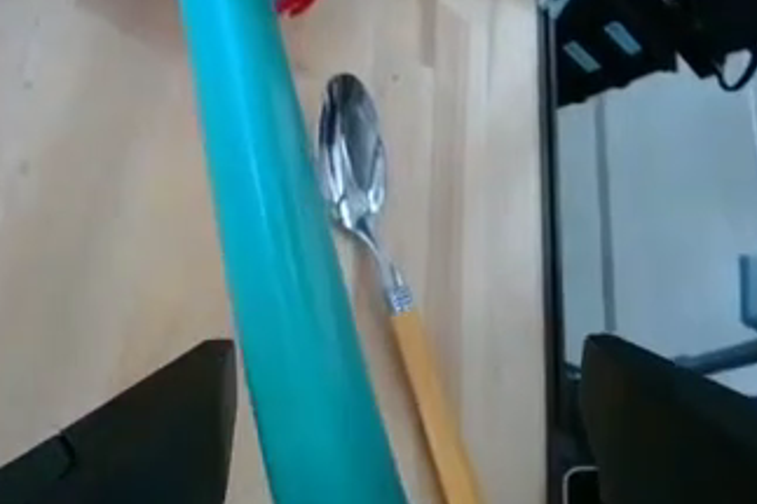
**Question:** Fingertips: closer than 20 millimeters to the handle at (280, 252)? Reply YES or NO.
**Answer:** NO

